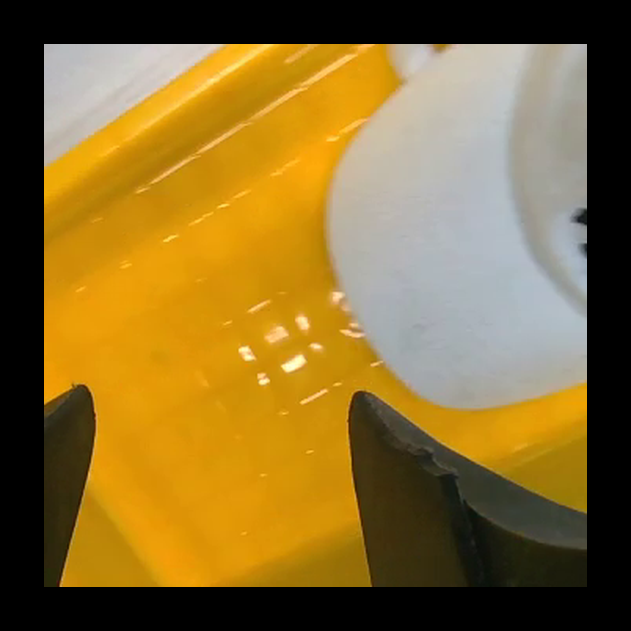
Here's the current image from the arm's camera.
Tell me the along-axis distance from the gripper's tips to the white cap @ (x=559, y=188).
around 8.9 centimeters
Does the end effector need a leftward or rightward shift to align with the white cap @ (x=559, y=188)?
right
